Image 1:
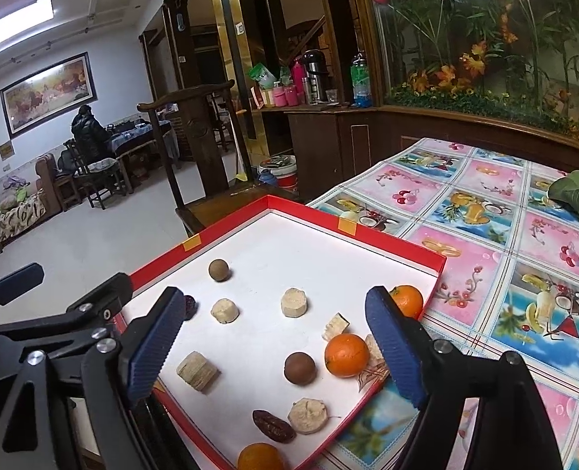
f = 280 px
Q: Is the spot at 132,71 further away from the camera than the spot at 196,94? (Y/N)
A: Y
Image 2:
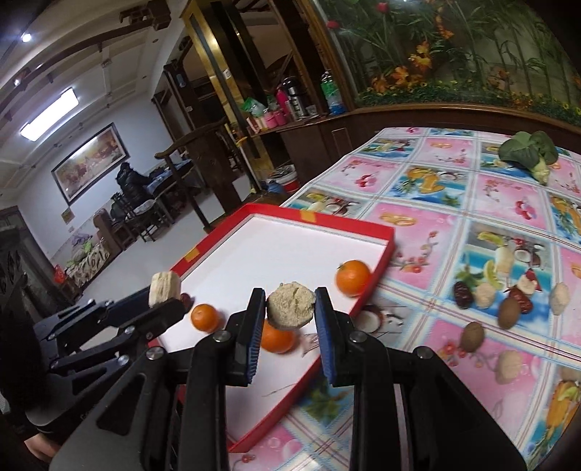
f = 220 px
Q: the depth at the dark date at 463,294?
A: 0.14 meters
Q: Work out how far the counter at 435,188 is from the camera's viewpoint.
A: 0.29 meters
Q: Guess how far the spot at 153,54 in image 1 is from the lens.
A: 3.64 meters
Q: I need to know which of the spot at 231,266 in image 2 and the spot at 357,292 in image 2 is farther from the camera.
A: the spot at 231,266 in image 2
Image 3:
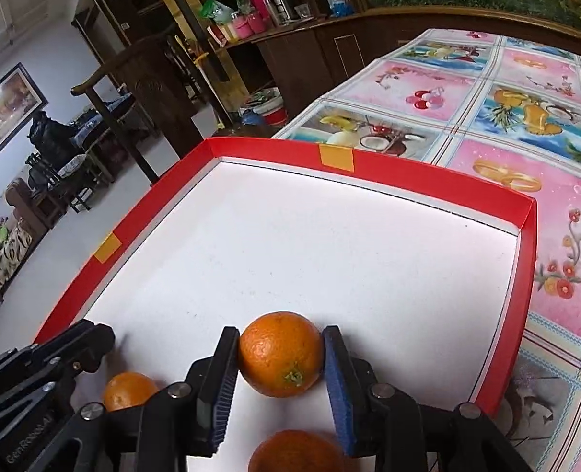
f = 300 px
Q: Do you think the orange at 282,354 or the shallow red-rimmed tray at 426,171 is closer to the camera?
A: the orange
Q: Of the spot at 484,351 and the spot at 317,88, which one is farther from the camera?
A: the spot at 317,88
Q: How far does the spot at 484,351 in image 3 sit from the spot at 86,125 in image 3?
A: 3.79 meters
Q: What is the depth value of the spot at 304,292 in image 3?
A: 0.15 meters
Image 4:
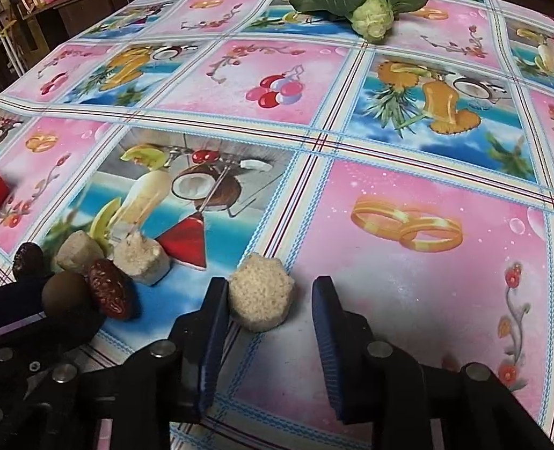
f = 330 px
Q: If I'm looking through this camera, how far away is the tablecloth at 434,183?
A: 0.16 meters
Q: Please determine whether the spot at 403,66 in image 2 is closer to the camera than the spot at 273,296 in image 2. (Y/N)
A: N
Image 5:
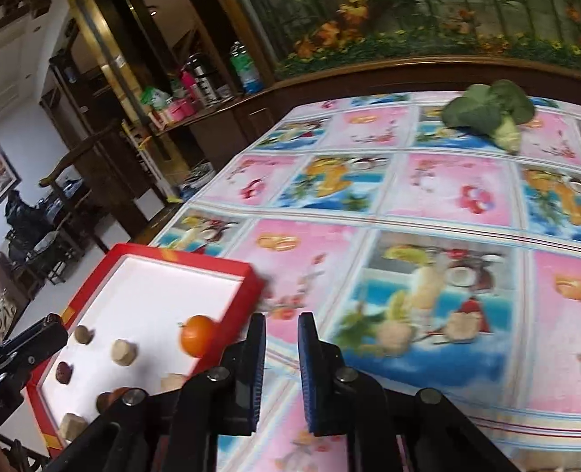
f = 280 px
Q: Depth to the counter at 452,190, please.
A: 0.25 meters
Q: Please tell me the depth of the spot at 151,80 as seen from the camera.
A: 1.66 meters
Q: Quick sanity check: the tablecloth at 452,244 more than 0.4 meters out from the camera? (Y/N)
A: N
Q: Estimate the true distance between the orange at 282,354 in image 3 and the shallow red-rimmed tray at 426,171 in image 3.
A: 0.12 meters
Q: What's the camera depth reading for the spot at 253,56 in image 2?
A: 1.65 meters
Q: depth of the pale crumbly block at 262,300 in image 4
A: 0.11 meters
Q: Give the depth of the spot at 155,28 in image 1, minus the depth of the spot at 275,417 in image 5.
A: 3.07 meters
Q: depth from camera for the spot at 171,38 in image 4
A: 0.32 meters
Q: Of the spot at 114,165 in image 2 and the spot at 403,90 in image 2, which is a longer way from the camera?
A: the spot at 114,165 in image 2
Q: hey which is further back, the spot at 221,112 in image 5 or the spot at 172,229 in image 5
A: the spot at 221,112 in image 5
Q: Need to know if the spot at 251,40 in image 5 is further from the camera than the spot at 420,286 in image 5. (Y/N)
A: Y
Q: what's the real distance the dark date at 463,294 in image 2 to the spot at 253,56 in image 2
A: 2.44 meters
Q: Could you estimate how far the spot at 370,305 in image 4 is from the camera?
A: 0.12 meters
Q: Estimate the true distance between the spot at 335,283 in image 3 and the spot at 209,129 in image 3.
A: 2.78 meters
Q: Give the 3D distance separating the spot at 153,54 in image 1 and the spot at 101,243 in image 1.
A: 3.70 meters
